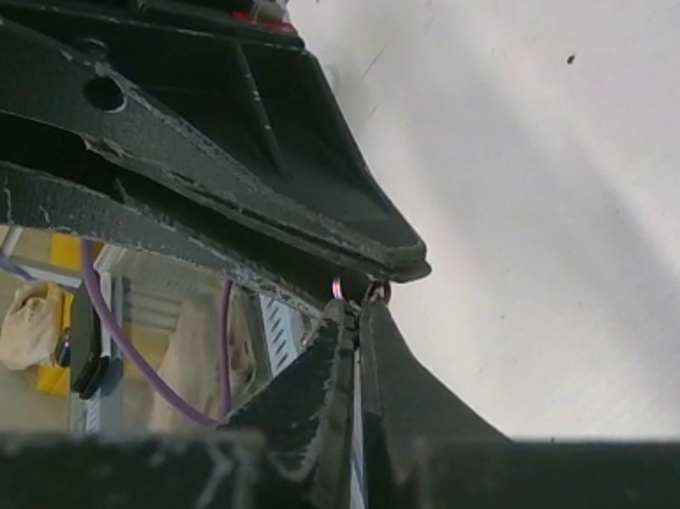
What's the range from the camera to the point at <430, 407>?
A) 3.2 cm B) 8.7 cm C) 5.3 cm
B
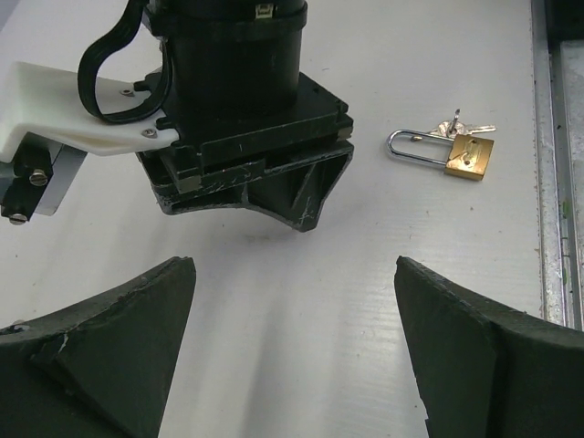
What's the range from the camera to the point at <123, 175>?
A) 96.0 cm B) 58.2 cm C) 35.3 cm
C
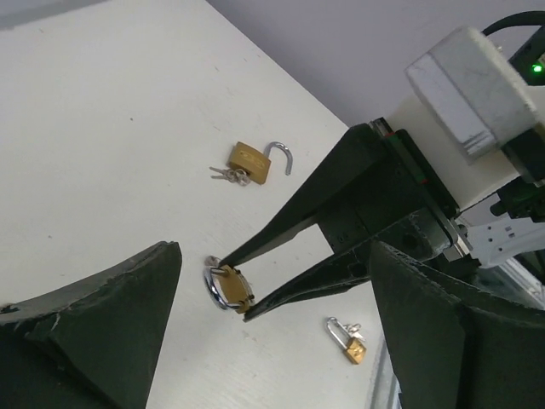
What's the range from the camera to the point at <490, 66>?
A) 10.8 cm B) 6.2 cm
A
